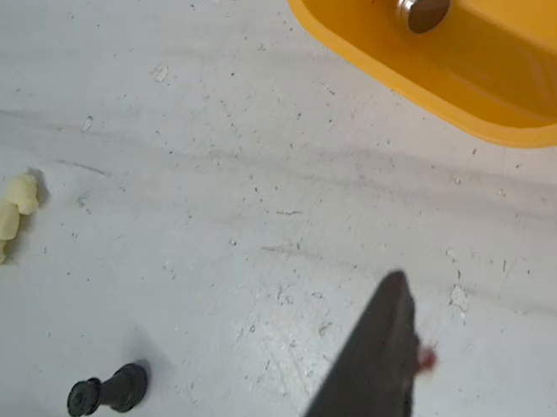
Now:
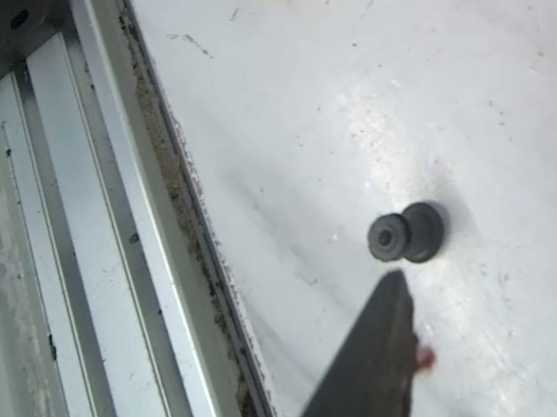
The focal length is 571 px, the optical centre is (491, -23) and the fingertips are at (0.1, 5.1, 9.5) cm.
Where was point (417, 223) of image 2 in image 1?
[113, 379]
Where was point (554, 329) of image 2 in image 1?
[227, 403]
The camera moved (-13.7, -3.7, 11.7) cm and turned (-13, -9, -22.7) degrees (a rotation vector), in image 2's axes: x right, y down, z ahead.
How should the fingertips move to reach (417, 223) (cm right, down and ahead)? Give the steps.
Match in image 1: (113, 379)
Lens distortion: small
Without the rotation = (113, 379) rotated by (13, 9, 22.7) degrees = (177, 62)
Shift in x = 177 - 417 = -240 px
Pixels from centre = 177 - 491 = -314 px
Depth = (focal length · move right - pixels from centre · move ahead) / shift = (571 · (-13.7) - (-314) · 11.7) / (-240) = (-7822.7 - (-3673.8)) / (-240) = -4148.9 / (-240) = 17.3 cm
Right of the camera ≈ -2.2 cm
Down from the camera ≈ 7.0 cm
Offset = (right, down, depth) - fingertips = (-2.2, 7.0, 17.3) - (0.1, 5.1, 9.5) = (-2.3, 1.9, 7.8) cm
Would the fingertips close on that exact spot? no
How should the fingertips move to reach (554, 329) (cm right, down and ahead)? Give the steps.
Match in image 1: (227, 403)
Lens distortion: small
Without the rotation = (227, 403) rotated by (13, 9, 22.7) degrees = (254, 119)
Shift in x = 254 - 554 = -300 px
Pixels from centre = 254 - 491 = -237 px
Depth = (focal length · move right - pixels from centre · move ahead) / shift = (571 · (-13.7) - (-237) · 11.7) / (-300) = (-7822.7 - (-2772.9)) / (-300) = -5049.8 / (-300) = 16.8 cm
Right of the camera ≈ 1.9 cm
Down from the camera ≈ 9.7 cm
Offset = (right, down, depth) - fingertips = (1.9, 9.7, 16.8) - (0.1, 5.1, 9.5) = (1.8, 4.6, 7.3) cm
Would the fingertips close on that exact spot? no
